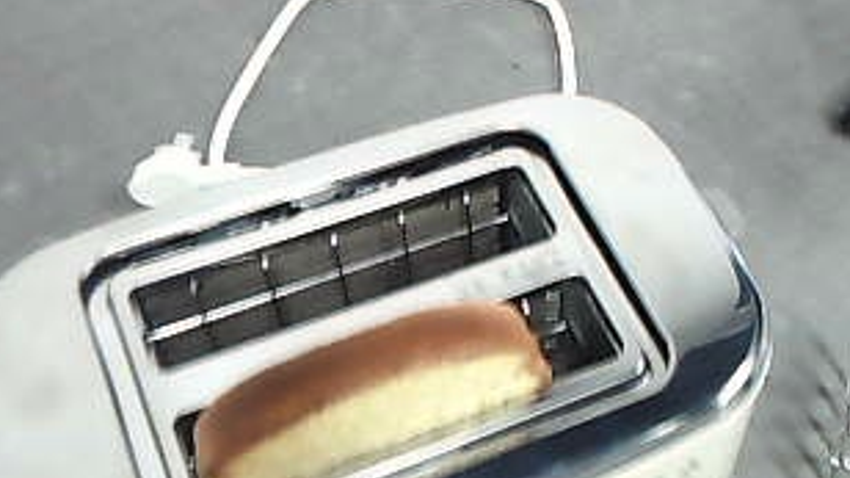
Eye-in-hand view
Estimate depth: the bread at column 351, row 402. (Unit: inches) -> 13.6 in
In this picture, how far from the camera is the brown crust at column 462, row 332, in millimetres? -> 362 mm
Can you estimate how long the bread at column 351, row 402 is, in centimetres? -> 10.4 cm
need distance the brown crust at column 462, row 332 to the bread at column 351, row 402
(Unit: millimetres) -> 38 mm
